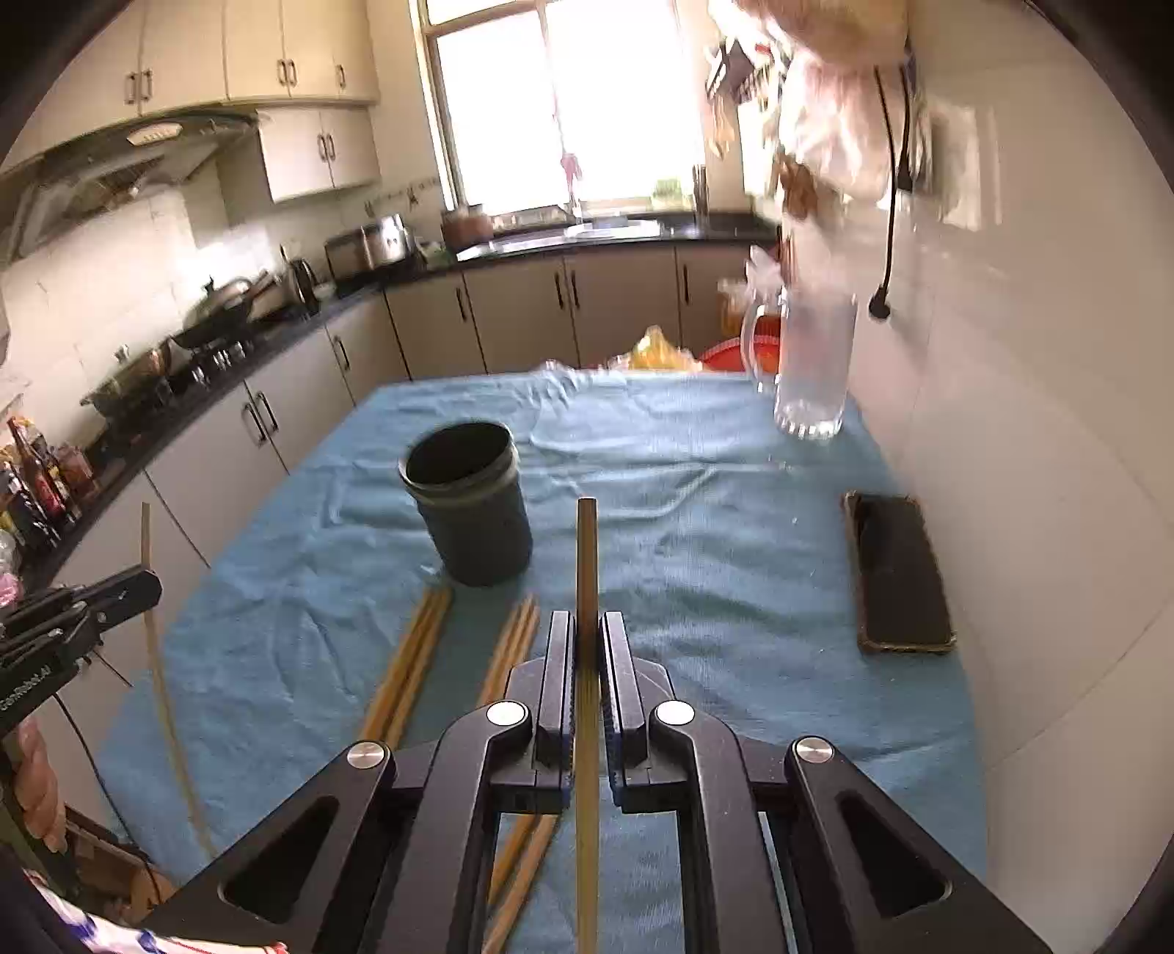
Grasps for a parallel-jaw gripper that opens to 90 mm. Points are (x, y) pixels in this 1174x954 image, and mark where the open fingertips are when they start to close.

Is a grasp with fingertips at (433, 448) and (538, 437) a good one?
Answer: No

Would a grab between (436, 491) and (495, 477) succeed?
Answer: No

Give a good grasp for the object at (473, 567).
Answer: [[406, 504], [523, 463]]

